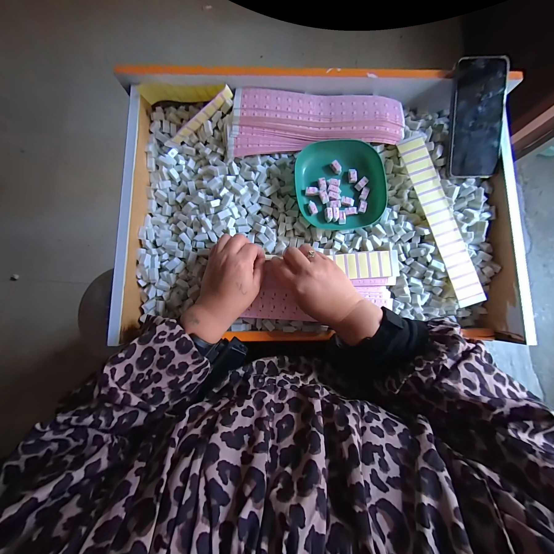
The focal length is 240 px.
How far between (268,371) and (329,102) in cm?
42.4

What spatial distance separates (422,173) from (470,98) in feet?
0.41

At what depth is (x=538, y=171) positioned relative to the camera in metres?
1.03

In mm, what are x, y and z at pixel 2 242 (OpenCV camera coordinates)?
(-1454, -182, 1252)

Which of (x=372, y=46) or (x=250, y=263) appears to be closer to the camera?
(x=250, y=263)

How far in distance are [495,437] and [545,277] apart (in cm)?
120.7

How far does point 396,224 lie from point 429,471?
307 mm

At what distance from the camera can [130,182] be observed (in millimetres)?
348

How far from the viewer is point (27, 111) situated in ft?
3.87

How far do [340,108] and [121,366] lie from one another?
18.21 inches

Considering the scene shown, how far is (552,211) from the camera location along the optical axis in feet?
3.32

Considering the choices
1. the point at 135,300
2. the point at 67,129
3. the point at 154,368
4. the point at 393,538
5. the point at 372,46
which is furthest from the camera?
the point at 67,129

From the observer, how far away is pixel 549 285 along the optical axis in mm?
970

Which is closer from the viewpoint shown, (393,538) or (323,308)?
(393,538)

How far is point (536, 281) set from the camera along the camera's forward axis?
96.3cm

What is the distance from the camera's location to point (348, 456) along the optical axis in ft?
0.59

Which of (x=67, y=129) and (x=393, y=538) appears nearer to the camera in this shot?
(x=393, y=538)

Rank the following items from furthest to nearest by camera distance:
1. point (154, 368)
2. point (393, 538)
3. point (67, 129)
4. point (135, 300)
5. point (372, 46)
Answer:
1. point (67, 129)
2. point (372, 46)
3. point (135, 300)
4. point (154, 368)
5. point (393, 538)

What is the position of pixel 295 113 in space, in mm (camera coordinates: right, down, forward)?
(29, -252, 366)

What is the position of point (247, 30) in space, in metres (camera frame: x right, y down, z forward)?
(-0.127, -1.069, 1.024)

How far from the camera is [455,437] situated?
0.23 m

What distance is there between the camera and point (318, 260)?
0.31m

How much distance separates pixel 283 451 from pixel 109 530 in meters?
0.12
